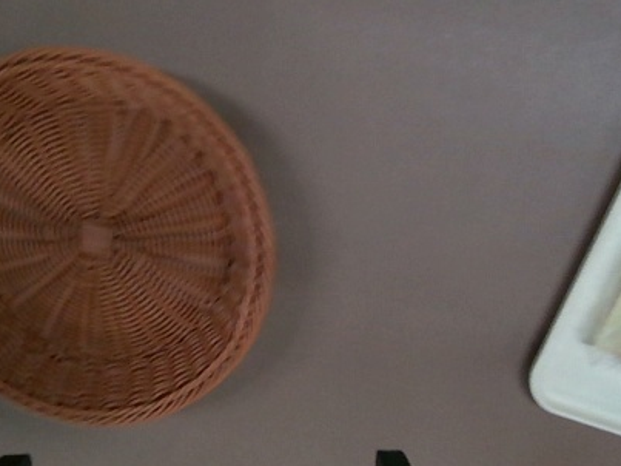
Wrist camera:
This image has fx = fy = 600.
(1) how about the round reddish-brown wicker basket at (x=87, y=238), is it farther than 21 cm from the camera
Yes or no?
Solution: Yes
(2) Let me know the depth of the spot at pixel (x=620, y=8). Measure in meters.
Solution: Roughly 0.435 m
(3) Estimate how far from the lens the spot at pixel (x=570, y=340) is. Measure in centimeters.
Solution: Roughly 49.9 cm
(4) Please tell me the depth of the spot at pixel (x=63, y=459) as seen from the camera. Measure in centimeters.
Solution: Roughly 55.4 cm
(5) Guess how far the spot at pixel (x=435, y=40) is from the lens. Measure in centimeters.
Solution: Roughly 44.6 cm
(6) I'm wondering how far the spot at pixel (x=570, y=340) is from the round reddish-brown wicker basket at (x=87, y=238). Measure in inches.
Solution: Roughly 15.9 in
